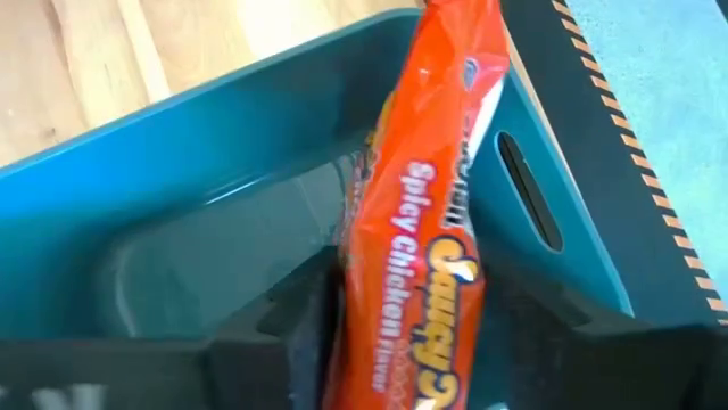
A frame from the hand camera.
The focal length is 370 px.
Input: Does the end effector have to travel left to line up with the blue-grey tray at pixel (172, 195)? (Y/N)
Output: Y
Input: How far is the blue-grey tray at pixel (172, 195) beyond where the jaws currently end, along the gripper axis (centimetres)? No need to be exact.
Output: 6 centimetres in the pointing direction.
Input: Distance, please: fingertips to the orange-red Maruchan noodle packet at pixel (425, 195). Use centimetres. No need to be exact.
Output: 4 centimetres in a straight line.
